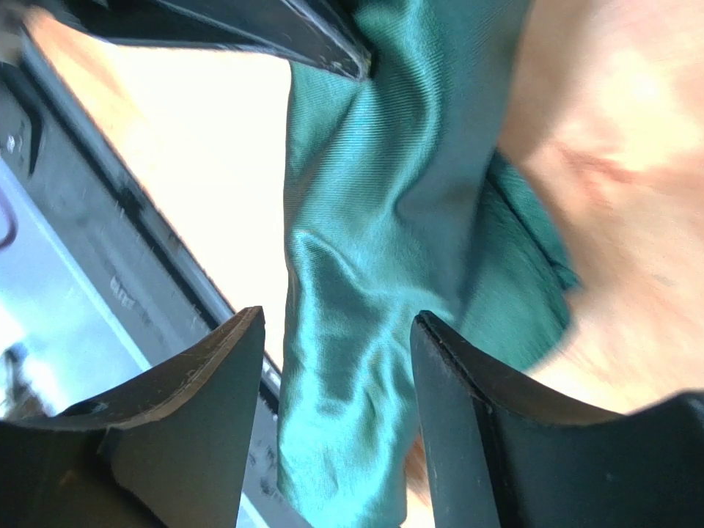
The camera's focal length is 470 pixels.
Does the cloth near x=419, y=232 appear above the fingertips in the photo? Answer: yes
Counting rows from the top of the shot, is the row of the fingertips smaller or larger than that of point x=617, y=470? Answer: smaller
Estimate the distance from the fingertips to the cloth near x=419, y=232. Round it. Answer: 4 cm
